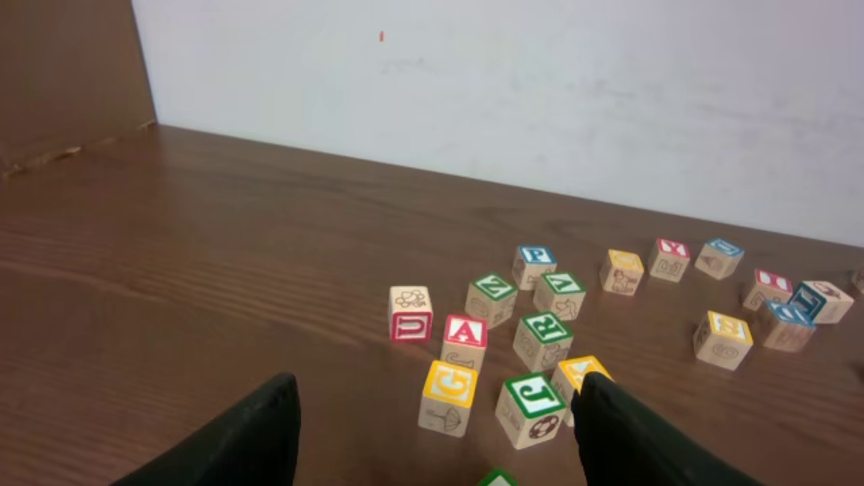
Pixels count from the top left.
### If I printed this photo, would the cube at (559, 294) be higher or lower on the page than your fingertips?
The cube at (559, 294) is higher in the photo.

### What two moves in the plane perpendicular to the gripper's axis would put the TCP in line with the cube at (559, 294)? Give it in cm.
To center the cube at (559, 294) on the tool axis, the gripper moves 10.2 centimetres right and 12.3 centimetres down.

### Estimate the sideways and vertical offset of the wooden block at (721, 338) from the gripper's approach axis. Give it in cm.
It's 22.3 centimetres right and 14.3 centimetres down in the gripper's frame.

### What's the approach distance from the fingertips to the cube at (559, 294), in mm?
233 millimetres along the approach axis.

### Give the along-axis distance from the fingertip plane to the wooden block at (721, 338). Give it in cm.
Roughly 20.1 centimetres ahead of the tips.

